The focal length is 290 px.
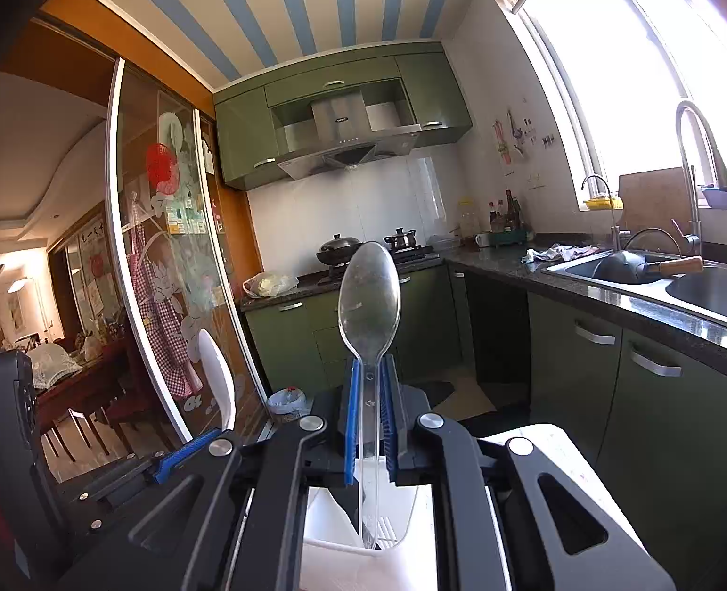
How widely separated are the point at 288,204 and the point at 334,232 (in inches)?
17.12

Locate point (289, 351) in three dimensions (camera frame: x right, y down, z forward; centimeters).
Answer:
(-46.9, 35.7, 178.2)

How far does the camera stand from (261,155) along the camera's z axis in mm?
1715

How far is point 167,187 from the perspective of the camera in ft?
3.718

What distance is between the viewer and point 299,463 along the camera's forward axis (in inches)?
2.56

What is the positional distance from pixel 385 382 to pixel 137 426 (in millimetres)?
2202

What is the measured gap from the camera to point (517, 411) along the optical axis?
1010 millimetres

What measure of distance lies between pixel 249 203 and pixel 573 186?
2215mm

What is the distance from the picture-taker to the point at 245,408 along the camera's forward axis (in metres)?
1.485

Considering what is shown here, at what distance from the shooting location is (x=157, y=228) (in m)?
1.037

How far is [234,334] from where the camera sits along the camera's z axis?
161.3 centimetres

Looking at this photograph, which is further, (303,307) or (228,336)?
(303,307)

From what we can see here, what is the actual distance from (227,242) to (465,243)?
1.712m

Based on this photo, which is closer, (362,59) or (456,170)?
(362,59)

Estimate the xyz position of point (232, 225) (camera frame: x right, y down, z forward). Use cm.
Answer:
(-91.5, -48.4, 183.9)

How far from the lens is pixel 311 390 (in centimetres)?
184.9
